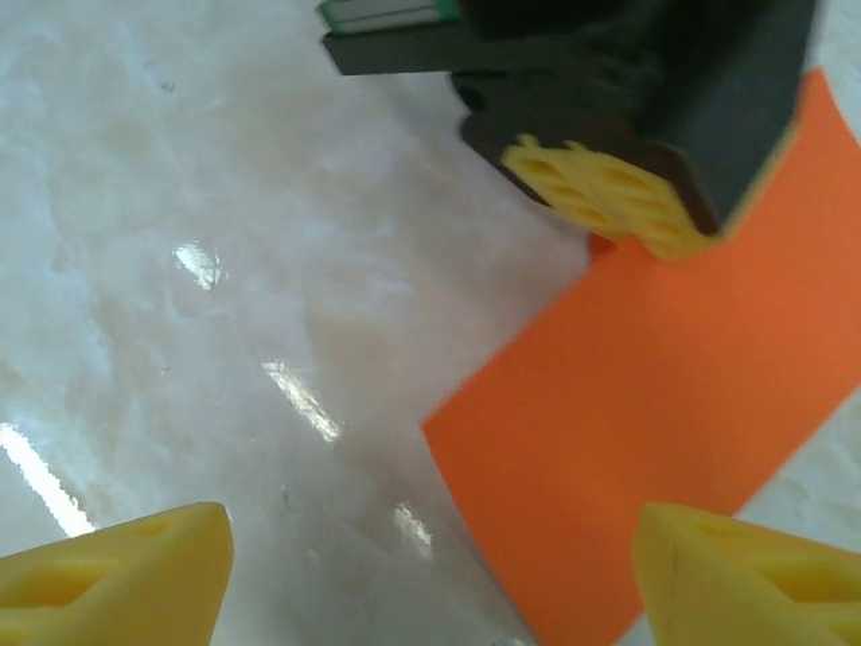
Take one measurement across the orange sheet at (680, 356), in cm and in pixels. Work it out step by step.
Real size: about 8.2 cm
Edges: (595, 265), (780, 463)
Size in the image = sqrt((780 - 595)^2 + (463 - 265)^2) = 271 px
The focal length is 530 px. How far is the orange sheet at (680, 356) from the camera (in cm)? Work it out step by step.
Distance = focal length * real size / size in the image = 530 * 8.2 / 271 = 16.0 cm
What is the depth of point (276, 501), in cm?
14.3
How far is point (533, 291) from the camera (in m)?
0.17
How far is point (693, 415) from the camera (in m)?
0.16
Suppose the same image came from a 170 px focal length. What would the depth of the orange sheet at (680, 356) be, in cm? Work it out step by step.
Distance = focal length * real size / size in the image = 170 * 8.2 / 271 = 5.1 cm
